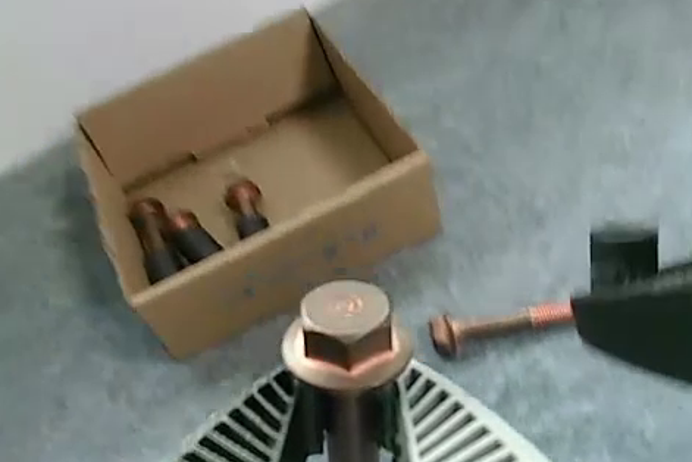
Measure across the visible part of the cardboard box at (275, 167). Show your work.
Physical size ~ 15.7 cm
Edge pixels: (106, 249), (390, 113)
Size in the image = sqrt((390 - 106)**2 + (249 - 113)**2) = 315 px
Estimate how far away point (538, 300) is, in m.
0.314
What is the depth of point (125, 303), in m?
0.359
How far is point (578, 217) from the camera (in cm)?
34.0
